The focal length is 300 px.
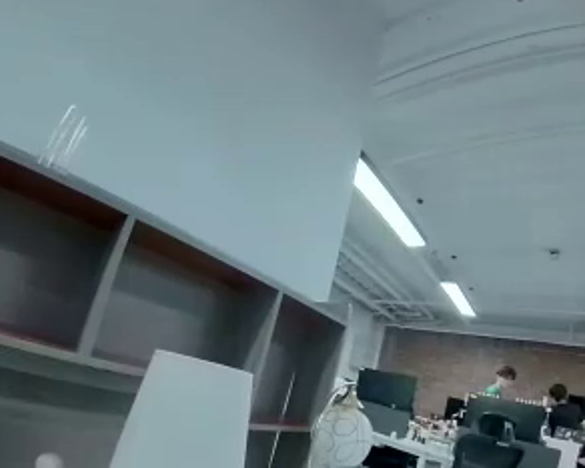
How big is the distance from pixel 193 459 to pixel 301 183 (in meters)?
0.76

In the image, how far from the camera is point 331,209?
0.97 metres

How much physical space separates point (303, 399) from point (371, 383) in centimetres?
229.5

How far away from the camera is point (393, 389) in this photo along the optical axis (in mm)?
2435

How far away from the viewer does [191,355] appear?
0.54 metres

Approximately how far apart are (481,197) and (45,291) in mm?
2920

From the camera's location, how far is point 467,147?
6.773 feet

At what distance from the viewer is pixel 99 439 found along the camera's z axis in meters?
0.38

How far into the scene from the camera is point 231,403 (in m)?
0.24

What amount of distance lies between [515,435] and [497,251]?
2.06 m

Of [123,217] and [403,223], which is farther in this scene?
[403,223]

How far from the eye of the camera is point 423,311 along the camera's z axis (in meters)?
4.57

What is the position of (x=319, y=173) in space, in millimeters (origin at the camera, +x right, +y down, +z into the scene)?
(81, -185, 948)

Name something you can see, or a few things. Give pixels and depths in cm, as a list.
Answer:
- shade (179, 429): 21.1 cm

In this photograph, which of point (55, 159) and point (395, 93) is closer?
point (55, 159)

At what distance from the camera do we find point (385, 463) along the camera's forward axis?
2.16m

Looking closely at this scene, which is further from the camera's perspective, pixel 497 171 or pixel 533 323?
pixel 533 323

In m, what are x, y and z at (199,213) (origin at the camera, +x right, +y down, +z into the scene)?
(-0.189, -0.048, 0.623)
